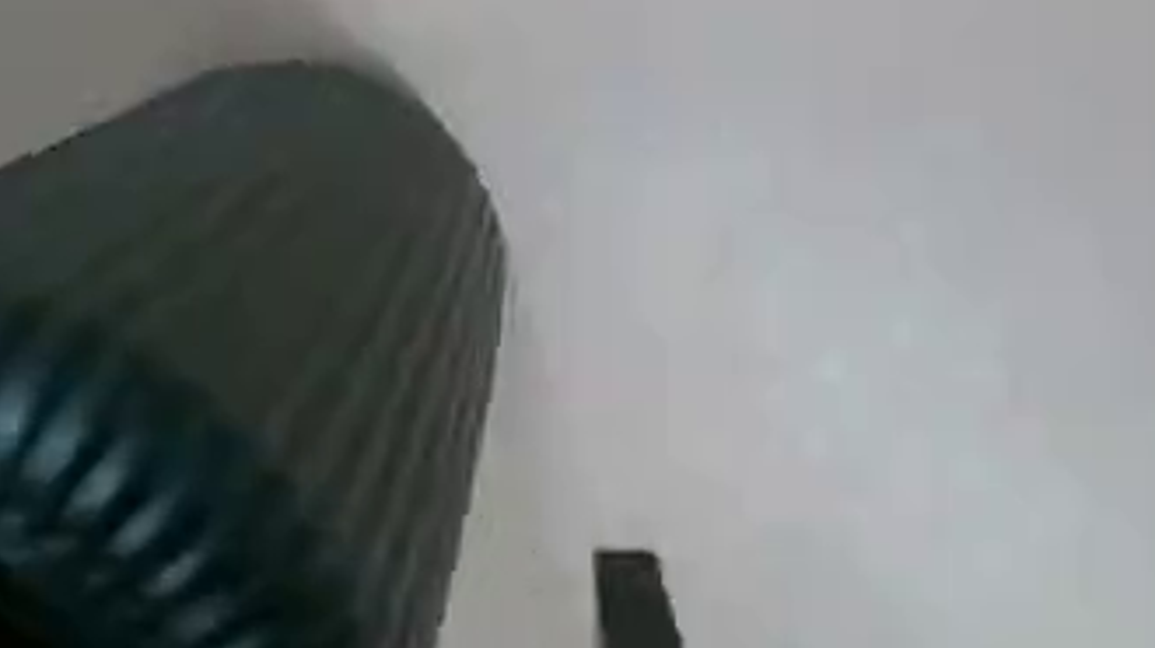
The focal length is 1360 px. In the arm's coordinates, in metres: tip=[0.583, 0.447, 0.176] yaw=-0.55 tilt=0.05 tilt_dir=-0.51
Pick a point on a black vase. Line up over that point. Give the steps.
Black vase: pixel (173, 366)
Where the gripper would land: (410, 596)
Gap right in the image ≈ -0.025 m
Gap up in the image ≈ 0.031 m
Image right, in the arm's axes = (cos(yaw), sin(yaw)) = (cos(-0.55), sin(-0.55)) = (0.853, -0.523)
Image up, in the arm's axes = (-sin(yaw), cos(yaw)) = (0.523, 0.853)
Move = gap right × image right + gap up × image up = -0.025 × (0.853, -0.523) + 0.031 × (0.523, 0.853) = (-0.005, 0.040) m
Target = tip + move = (0.583, 0.447) + (-0.005, 0.040) = (0.578, 0.487) m
Distance to move = √((-0.005)² + 0.040²) = 0.040 m
Lined up already (within 0.02 m)? 0.040 ≥ 0.02, so no
